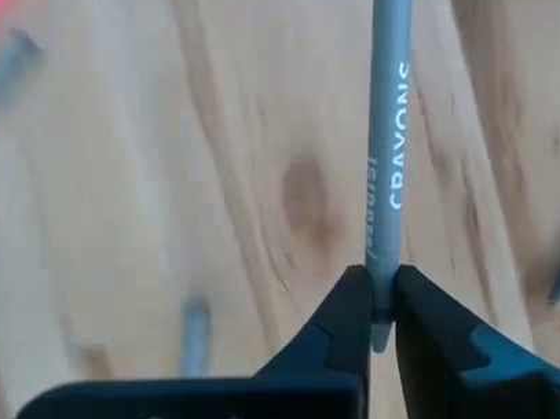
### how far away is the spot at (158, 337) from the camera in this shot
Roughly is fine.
0.19 m.

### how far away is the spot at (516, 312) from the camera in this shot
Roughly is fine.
0.14 m.

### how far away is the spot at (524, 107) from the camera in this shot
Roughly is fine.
0.14 m.

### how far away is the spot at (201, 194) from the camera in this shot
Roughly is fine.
0.18 m.

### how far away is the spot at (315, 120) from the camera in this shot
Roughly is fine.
0.16 m.

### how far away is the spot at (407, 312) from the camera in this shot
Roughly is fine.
0.08 m.

